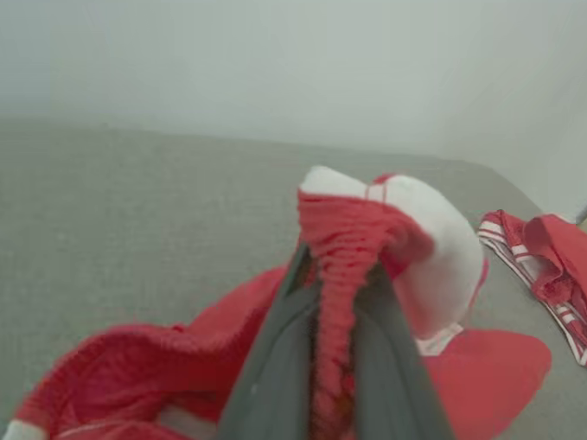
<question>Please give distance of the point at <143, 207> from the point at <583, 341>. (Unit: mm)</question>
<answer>379 millimeters</answer>
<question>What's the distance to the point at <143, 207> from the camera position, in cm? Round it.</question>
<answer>30 centimeters</answer>
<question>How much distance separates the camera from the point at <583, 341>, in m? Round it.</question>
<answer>0.34 meters</answer>
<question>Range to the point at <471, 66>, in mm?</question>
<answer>661 millimeters</answer>
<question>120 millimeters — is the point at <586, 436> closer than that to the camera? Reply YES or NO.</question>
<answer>NO</answer>
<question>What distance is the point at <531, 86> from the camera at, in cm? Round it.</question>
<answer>73 centimeters</answer>
